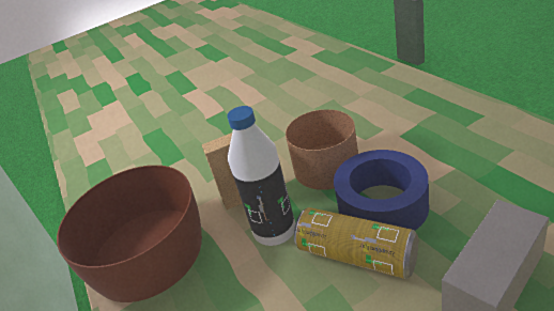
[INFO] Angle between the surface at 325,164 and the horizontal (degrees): 90
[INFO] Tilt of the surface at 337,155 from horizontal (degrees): 90
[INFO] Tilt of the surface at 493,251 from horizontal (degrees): 0
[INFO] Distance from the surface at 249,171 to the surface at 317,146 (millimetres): 234
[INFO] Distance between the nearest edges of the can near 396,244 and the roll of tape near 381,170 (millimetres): 4
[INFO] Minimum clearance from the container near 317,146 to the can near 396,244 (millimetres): 72
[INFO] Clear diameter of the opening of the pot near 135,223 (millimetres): 175
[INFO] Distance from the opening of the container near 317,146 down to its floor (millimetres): 67
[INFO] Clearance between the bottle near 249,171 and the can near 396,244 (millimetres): 21
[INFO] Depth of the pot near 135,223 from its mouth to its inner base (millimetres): 80
